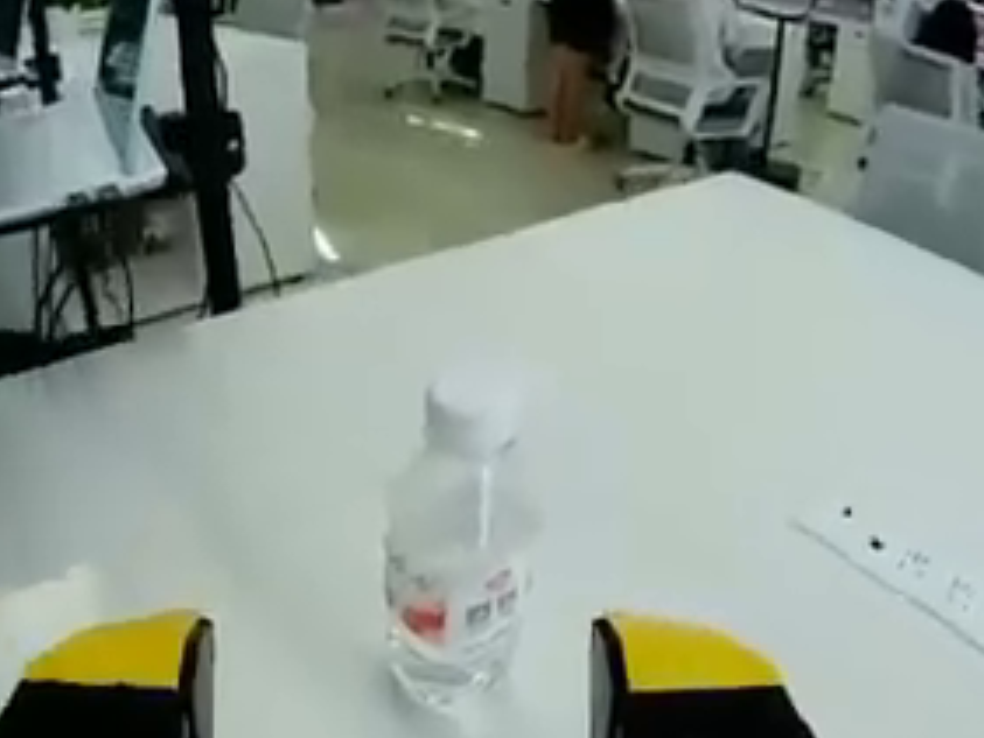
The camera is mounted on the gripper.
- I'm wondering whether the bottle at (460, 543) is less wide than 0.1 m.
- Yes.
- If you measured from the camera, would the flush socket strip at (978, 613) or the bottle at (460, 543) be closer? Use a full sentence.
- Between the flush socket strip at (978, 613) and the bottle at (460, 543), the one closer to the camera is the bottle.
